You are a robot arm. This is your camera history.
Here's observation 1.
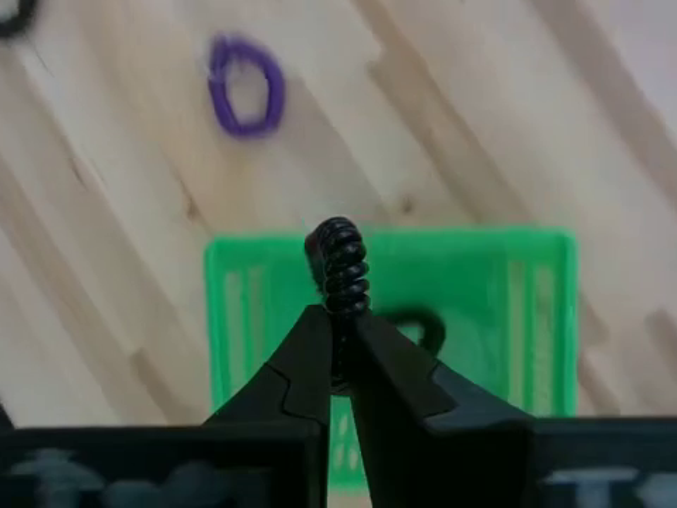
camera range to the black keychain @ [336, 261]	10.6 cm
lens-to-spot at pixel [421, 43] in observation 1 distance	23.5 cm
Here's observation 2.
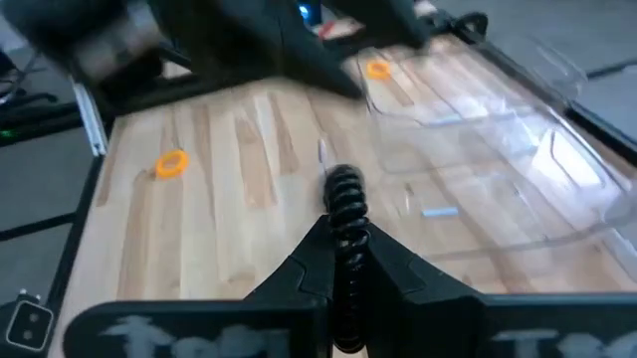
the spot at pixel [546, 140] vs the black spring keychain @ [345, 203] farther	the spot at pixel [546, 140]
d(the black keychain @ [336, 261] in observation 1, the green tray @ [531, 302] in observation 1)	13.7 cm
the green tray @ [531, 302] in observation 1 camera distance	21.1 cm
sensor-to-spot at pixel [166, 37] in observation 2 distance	13.6 cm
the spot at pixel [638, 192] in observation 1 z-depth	23.0 cm
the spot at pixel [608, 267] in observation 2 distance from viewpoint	33.0 cm
